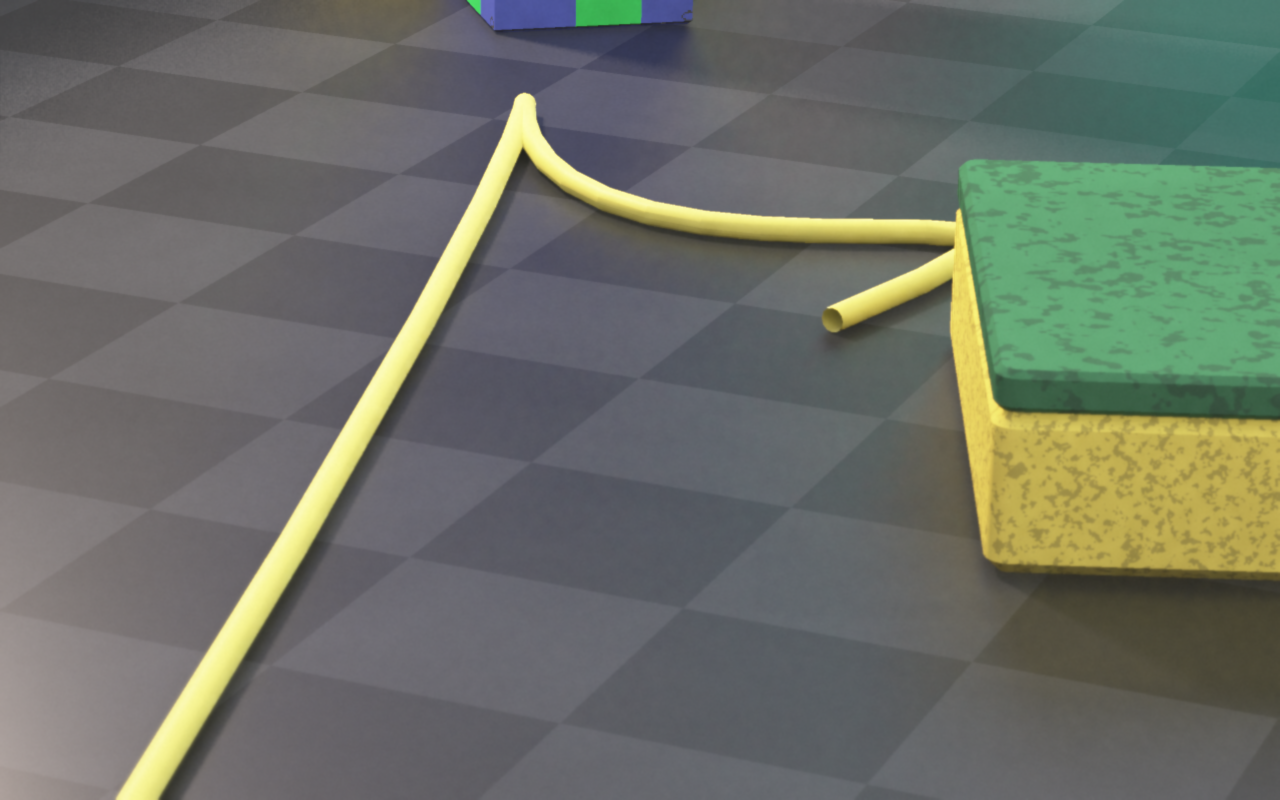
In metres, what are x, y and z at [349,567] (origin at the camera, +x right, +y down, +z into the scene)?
(-0.039, 0.022, 0.526)

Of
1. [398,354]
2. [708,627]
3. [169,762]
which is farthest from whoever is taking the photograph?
[398,354]

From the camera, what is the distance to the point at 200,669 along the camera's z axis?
19.07 inches

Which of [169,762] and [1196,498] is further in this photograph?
[1196,498]

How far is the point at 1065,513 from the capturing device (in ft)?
1.72

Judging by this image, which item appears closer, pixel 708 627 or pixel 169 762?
pixel 169 762

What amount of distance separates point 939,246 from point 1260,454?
150mm

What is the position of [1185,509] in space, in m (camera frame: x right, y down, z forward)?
(0.072, 0.015, 0.524)

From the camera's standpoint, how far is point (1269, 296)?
550 millimetres

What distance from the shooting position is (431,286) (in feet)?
2.05

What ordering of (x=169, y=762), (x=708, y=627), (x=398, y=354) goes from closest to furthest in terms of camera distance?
(x=169, y=762) → (x=708, y=627) → (x=398, y=354)

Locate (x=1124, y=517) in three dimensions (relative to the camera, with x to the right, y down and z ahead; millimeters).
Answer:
(64, 16, 525)

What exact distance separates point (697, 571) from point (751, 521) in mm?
20

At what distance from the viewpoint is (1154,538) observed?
526mm

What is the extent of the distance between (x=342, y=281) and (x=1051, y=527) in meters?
0.16

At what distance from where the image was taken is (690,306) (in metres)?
0.63

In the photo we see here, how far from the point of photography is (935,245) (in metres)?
0.67

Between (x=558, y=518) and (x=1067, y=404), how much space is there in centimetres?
7.4

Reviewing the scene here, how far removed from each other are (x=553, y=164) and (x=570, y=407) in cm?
11.3

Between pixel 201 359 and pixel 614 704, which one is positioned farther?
pixel 201 359

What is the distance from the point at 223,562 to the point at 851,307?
135 millimetres

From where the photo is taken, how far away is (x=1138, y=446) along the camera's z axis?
521 mm

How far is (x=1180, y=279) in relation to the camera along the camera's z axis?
21.90 inches
